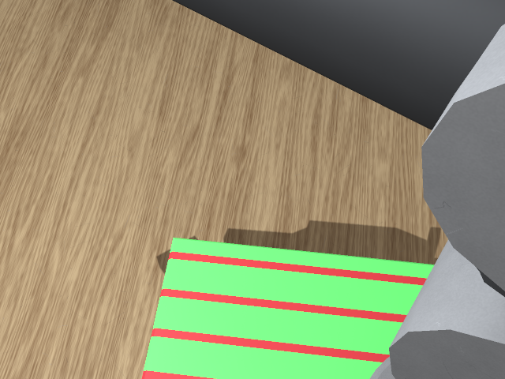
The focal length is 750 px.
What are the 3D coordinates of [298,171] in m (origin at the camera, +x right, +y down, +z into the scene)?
(0.085, -0.033, 1.382)

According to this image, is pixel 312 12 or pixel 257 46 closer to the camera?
pixel 312 12

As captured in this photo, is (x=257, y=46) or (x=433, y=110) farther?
(x=257, y=46)

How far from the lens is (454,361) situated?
0.816 feet

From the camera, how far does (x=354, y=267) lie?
493 millimetres

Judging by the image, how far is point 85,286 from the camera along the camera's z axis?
1247 mm

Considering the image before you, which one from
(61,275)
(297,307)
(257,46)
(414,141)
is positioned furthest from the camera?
(257,46)

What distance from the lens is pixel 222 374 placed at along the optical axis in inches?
17.74

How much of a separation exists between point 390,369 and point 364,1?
0.868 feet

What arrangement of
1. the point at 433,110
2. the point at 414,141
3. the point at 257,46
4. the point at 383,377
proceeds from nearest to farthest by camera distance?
the point at 433,110, the point at 383,377, the point at 414,141, the point at 257,46

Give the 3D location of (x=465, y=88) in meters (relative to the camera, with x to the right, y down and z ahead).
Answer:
(0.047, -0.022, 0.168)

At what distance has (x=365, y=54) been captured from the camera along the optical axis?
8.16 inches

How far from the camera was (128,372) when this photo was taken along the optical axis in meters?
1.158

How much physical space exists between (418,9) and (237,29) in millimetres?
72

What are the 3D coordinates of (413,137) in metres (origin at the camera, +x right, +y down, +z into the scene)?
(0.306, -0.098, 1.427)

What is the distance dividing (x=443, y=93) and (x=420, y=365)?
111 millimetres

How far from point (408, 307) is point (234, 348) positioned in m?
0.113

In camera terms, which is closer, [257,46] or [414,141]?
[414,141]

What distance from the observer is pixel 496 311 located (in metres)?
0.234

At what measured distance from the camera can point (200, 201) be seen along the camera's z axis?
1345mm

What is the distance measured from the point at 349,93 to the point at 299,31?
1.296 m

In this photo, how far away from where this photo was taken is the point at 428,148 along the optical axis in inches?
7.16

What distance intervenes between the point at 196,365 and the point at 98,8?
133.4 centimetres
